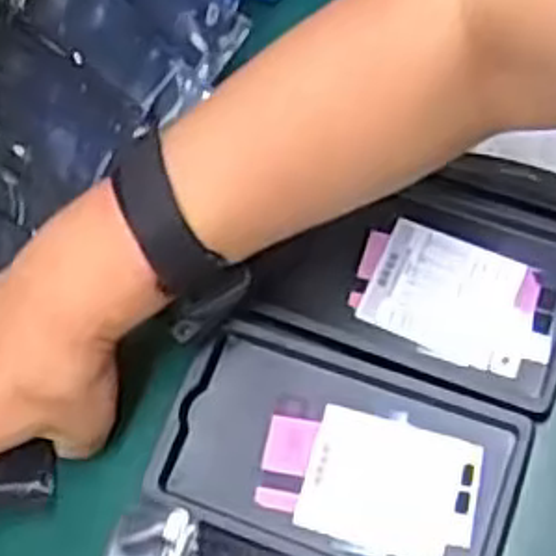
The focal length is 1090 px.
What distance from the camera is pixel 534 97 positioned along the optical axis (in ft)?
1.339

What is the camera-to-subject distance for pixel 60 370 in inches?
18.31

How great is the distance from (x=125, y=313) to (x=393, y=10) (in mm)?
165

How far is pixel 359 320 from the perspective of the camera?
0.526 m

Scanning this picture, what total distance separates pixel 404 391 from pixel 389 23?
0.597 feet

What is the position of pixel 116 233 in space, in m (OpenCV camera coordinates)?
(-0.065, -0.018, 0.441)

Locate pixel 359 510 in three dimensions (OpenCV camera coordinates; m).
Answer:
(0.037, 0.104, 0.502)

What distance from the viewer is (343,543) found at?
496mm

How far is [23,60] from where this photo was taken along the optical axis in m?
0.574

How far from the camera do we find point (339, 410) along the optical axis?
1.694ft

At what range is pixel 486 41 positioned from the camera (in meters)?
0.398

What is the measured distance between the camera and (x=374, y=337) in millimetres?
518

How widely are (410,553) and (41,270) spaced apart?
202 millimetres

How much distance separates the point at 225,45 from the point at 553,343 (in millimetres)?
222

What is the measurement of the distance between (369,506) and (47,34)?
0.961ft

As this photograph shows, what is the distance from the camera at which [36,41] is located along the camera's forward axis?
573 mm

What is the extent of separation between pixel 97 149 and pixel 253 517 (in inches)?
7.72

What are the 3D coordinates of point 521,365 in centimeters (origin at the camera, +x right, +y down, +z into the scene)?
(11.4, 4.1, 51.0)
